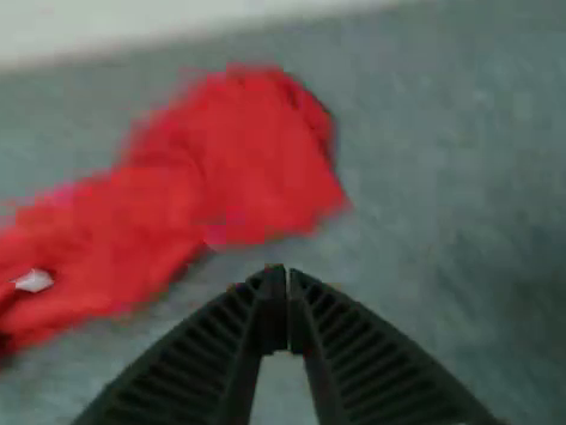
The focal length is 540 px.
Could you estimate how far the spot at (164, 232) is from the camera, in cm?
39.7
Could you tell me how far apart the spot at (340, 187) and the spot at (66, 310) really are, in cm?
20.7
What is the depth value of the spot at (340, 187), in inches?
15.7
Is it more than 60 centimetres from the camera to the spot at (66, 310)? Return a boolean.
False
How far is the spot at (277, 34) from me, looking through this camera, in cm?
51.0
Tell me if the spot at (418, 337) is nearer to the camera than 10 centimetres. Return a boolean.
False
